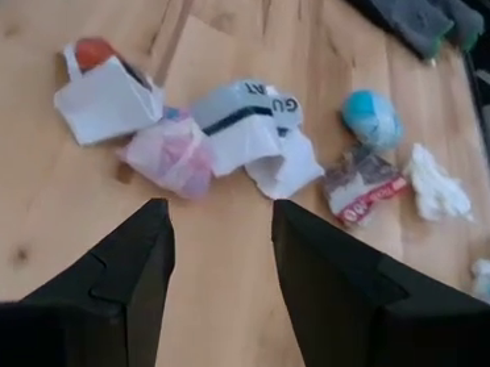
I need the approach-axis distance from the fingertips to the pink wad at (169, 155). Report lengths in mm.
about 125 millimeters

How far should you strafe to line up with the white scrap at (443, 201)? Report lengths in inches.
right 7.9 inches

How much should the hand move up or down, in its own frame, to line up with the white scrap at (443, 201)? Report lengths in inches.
down 4.2 inches

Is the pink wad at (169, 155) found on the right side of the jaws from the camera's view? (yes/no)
no

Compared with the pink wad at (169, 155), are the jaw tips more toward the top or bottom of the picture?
bottom

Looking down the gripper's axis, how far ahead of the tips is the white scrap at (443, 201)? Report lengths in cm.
about 21.7 centimeters

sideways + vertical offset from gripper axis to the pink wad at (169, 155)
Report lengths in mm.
left 19 millimeters and down 31 millimeters

